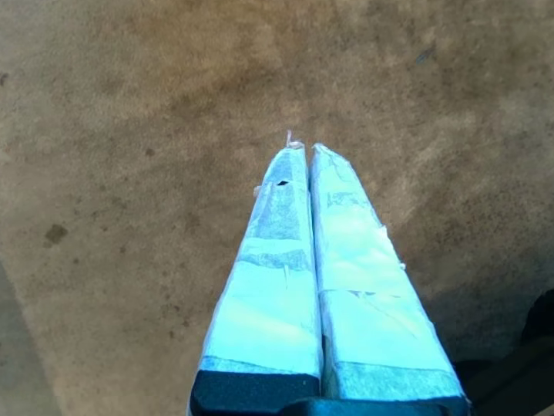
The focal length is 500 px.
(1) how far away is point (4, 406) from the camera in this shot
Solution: 57.5 cm
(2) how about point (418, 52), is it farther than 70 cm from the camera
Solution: no
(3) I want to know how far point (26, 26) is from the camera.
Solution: 51.4 cm
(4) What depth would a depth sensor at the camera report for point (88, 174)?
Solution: 54.0 cm
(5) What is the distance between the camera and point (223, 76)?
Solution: 53.1 cm
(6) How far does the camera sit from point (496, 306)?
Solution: 58.0 cm
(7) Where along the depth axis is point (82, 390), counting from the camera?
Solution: 57.5 cm
